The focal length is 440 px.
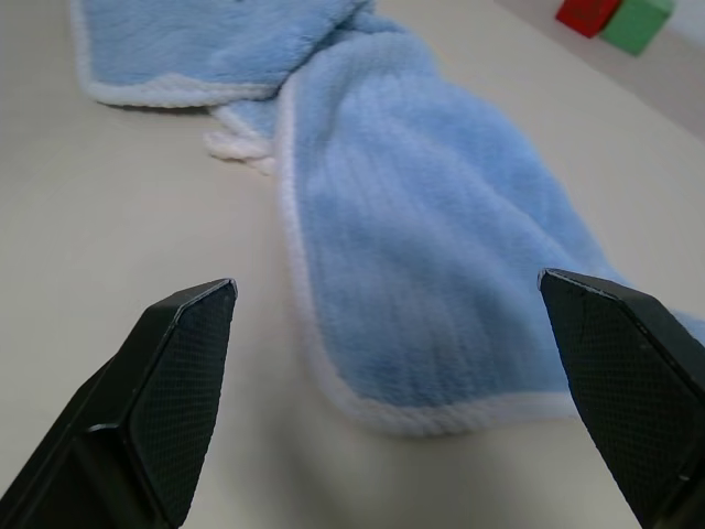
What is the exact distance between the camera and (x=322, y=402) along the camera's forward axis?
135mm

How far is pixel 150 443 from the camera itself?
0.060 meters

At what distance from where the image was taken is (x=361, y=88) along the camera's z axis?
21.3cm

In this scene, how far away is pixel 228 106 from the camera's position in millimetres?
203

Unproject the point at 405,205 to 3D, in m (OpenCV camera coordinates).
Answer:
(0.026, -0.025, 0.187)

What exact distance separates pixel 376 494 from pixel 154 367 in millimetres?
87

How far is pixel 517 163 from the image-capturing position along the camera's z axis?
0.204 meters

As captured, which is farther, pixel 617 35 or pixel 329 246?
pixel 617 35

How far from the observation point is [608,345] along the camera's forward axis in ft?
0.249

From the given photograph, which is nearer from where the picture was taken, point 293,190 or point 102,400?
point 102,400

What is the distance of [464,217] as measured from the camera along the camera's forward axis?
185 millimetres

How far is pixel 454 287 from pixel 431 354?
0.031 metres

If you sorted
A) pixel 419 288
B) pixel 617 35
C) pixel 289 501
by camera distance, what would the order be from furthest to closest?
pixel 617 35
pixel 419 288
pixel 289 501

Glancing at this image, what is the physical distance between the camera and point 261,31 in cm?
21.3

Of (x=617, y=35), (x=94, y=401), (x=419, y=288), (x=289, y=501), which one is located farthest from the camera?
(x=617, y=35)

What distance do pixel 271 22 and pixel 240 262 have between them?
0.134 m

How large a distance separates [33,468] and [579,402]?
0.090 meters

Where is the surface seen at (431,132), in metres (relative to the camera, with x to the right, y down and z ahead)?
(0.040, -0.062, 0.205)

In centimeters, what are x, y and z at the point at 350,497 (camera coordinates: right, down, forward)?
(0.1, 6.6, 12.2)

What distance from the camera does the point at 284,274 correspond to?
0.519 feet

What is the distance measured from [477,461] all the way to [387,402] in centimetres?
3.2

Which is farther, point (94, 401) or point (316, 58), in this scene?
point (316, 58)

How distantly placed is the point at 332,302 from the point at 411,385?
0.039 m
